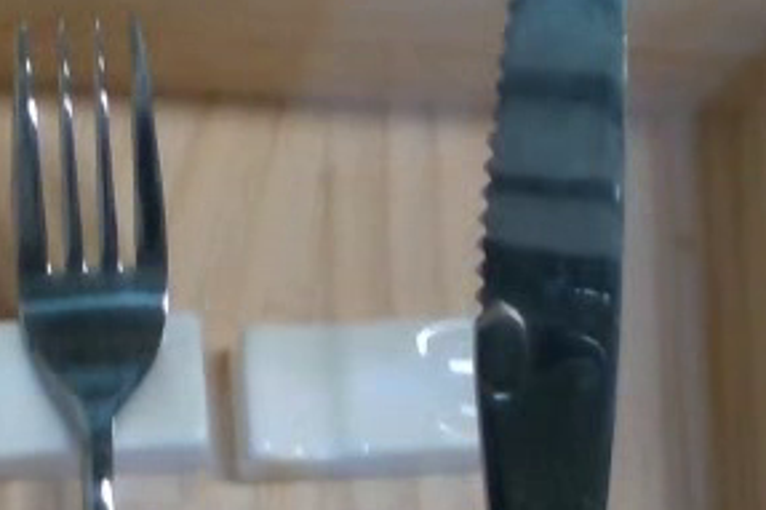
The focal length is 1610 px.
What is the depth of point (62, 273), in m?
0.354
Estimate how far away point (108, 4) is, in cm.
35.5
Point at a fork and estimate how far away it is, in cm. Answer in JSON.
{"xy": [92, 319], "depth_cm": 35.4}
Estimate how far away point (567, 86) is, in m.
0.165
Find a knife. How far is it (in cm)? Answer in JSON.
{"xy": [548, 321], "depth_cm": 17.0}
